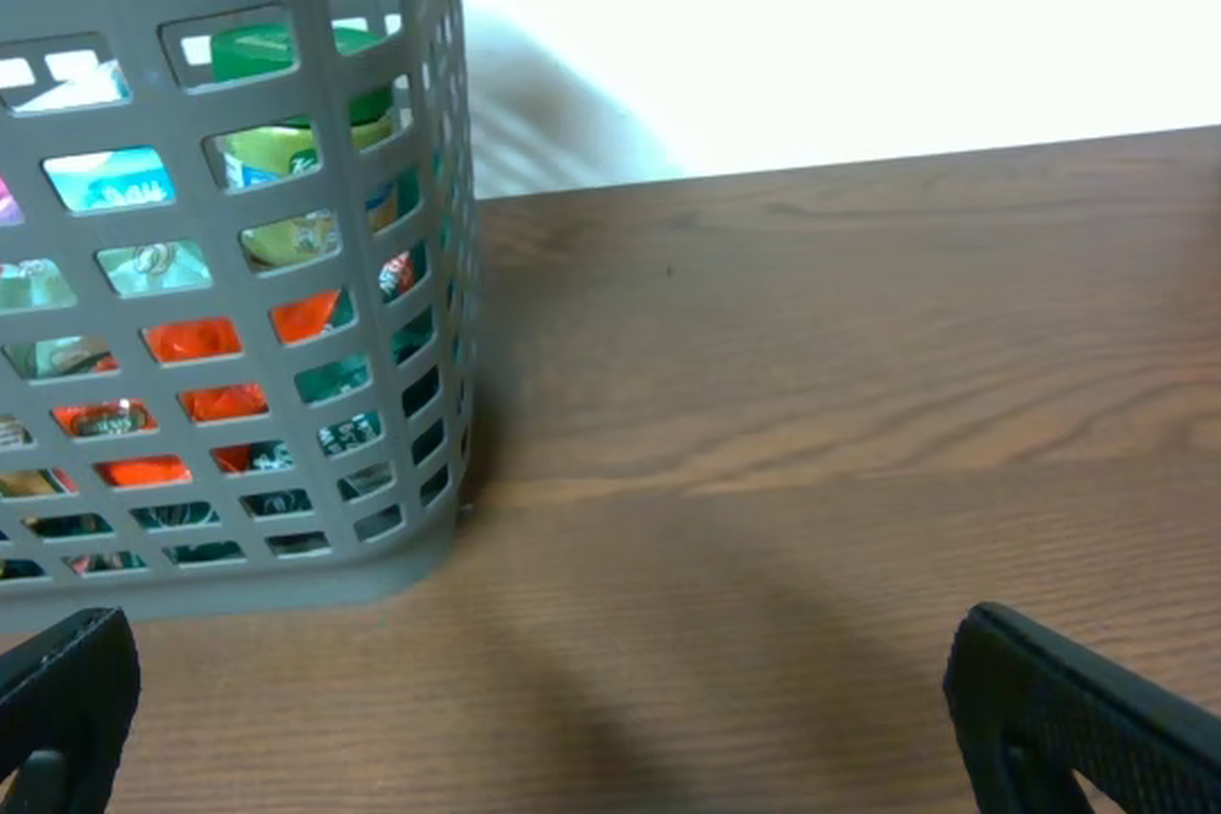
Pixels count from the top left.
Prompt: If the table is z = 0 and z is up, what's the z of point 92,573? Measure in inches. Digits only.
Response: 1.6

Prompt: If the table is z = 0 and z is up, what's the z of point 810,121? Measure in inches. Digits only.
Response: 1.4

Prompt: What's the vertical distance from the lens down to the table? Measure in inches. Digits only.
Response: 9.5

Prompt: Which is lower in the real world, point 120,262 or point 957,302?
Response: point 957,302

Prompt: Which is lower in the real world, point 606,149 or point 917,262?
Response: point 917,262

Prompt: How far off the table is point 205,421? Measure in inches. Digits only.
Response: 4.4

